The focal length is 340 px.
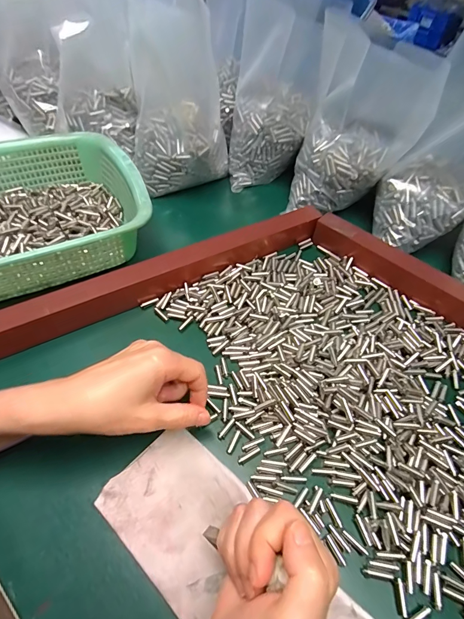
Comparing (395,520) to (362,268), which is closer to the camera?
(395,520)

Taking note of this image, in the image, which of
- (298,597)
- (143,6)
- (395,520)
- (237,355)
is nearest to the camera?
(298,597)

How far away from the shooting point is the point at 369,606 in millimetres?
503

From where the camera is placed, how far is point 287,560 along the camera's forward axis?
0.546 feet

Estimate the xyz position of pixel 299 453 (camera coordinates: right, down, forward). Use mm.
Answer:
(58, 123, 293)

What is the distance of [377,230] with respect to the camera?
44.0 cm

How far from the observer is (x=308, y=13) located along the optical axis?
1.381 ft

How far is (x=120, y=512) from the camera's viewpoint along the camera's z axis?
26.2 cm

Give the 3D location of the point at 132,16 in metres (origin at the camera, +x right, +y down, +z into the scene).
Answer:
(-0.115, -0.340, 0.398)

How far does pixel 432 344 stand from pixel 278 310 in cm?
16.6

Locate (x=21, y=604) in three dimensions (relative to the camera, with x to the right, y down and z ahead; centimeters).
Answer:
(-14.0, 19.6, 23.1)

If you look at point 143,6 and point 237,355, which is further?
point 143,6

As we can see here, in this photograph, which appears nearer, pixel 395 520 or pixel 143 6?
pixel 395 520

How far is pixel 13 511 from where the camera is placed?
0.260m

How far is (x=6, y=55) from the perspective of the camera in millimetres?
539

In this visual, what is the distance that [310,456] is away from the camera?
0.954 feet

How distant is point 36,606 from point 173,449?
0.421 ft

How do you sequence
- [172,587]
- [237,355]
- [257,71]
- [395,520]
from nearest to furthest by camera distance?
[172,587], [395,520], [237,355], [257,71]

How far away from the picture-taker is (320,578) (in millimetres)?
158

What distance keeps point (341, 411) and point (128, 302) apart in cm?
24.4

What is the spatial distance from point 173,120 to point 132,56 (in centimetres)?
9.2

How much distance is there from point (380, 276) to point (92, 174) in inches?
16.23

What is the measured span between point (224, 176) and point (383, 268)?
0.915 feet
